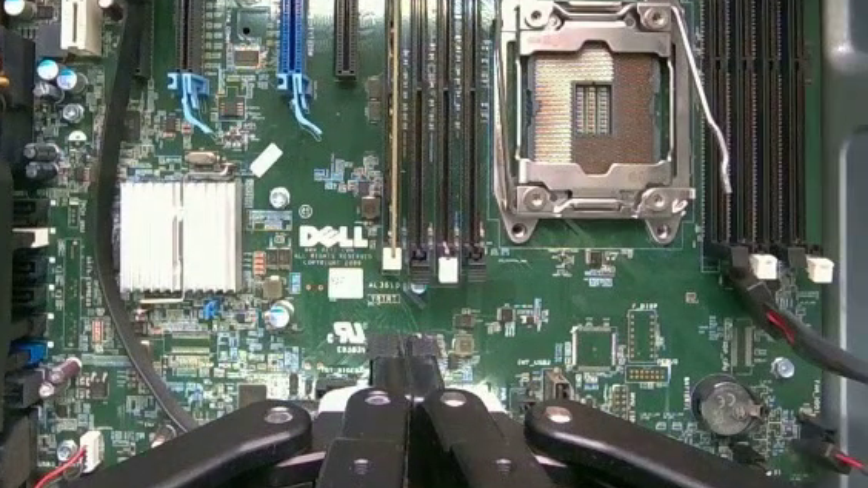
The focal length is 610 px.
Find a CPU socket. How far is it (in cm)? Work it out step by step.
Location: (593, 73)
Endpoints: (592, 217), (594, 1)
Size in the image = sqrt((594 - 592)^2 + (217 - 1)^2) = 216 px
True size ≈ 8.3 cm
Distance = focal length * true size / size in the image = 610 * 8.3 / 216 = 23.4 cm
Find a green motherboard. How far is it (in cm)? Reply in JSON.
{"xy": [599, 311], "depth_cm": 23.4}
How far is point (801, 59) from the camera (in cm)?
23.3
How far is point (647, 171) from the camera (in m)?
0.230
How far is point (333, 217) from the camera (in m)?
0.236
